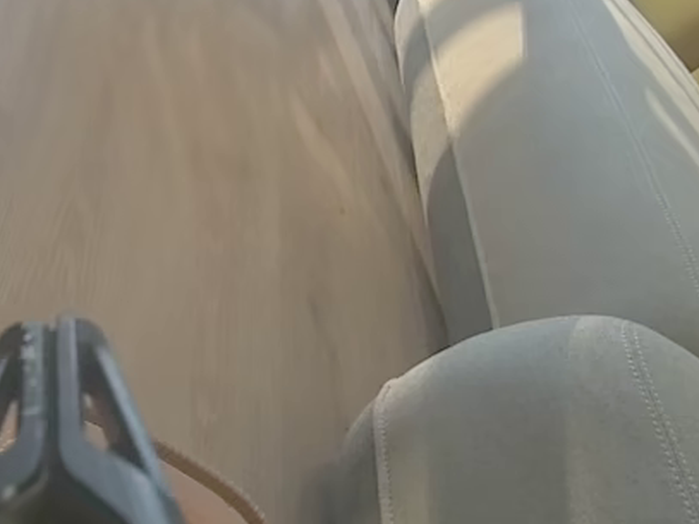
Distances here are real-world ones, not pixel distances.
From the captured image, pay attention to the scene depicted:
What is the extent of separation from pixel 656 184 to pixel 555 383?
1.734 feet

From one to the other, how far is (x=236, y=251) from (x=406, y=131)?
697 millimetres

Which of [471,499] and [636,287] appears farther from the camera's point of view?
[636,287]

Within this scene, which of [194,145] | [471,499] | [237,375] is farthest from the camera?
[194,145]

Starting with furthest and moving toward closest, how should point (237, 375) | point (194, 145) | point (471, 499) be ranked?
1. point (194, 145)
2. point (237, 375)
3. point (471, 499)

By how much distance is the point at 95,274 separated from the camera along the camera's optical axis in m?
0.782

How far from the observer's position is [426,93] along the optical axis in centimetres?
154.6

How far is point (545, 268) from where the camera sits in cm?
118.3

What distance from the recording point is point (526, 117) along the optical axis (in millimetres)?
1342

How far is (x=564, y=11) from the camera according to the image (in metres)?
1.483

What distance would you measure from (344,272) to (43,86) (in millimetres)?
486

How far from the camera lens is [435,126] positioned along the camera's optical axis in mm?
1475

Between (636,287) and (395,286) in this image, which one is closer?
(636,287)

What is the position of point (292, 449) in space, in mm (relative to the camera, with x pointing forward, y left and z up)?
(887, 59, -190)

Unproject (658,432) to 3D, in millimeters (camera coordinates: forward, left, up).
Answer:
(690, -208, -119)

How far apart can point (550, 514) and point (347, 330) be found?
0.458 metres

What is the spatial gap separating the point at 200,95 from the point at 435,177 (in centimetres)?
44.2

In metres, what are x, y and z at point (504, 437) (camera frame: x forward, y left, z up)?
(0.727, -0.113, -0.136)

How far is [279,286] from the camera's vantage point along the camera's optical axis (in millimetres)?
1026

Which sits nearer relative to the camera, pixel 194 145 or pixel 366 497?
pixel 366 497

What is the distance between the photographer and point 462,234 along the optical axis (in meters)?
1.333

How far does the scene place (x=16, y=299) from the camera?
0.683 m

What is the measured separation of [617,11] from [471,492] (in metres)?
1.077
